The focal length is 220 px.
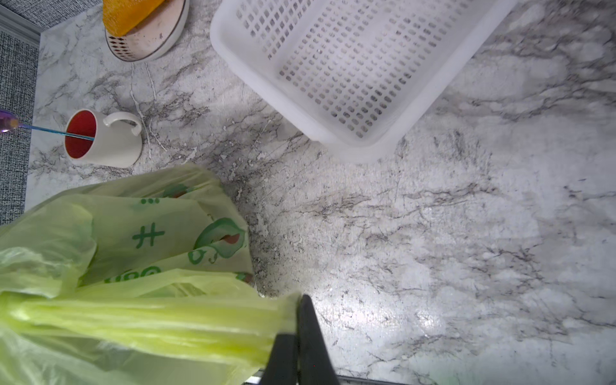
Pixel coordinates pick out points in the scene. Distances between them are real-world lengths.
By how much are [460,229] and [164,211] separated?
13.27 inches

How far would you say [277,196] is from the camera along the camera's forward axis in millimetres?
337

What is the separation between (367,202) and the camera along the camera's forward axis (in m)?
0.299

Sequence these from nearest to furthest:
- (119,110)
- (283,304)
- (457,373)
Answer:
1. (283,304)
2. (457,373)
3. (119,110)

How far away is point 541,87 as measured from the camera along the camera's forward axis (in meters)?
0.258

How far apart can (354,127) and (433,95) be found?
12.7cm

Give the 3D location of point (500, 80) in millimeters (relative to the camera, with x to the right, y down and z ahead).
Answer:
(252, -124, 270)

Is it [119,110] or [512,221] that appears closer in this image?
[512,221]

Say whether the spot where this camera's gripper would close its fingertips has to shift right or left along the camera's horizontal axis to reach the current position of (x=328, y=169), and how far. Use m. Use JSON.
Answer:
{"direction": "right", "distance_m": 0.042}

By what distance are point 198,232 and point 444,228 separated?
0.969 ft

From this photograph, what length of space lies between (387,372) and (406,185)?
0.222 m

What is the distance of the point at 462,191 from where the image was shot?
269 mm

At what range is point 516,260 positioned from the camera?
0.248 m

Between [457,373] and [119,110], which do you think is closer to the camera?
[457,373]

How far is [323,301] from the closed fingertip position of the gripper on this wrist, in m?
0.231

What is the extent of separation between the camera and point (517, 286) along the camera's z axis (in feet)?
0.805

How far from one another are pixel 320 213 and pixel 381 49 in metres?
0.240

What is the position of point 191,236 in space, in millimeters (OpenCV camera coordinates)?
(-116, 49, 230)

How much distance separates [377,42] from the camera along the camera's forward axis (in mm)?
318

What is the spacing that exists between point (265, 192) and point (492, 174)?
0.994 ft

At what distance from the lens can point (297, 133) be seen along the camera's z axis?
0.339m

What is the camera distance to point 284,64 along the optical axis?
34.2 centimetres

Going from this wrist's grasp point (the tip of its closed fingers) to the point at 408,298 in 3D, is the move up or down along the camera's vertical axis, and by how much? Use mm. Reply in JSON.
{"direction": "down", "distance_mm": 82}

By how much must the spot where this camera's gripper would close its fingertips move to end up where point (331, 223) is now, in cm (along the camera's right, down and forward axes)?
(4.4, -0.2, 21.5)

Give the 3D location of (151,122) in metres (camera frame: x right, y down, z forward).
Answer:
(-0.298, -0.120, 0.433)

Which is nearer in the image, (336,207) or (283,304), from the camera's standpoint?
(283,304)

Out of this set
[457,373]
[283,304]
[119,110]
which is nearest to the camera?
[283,304]
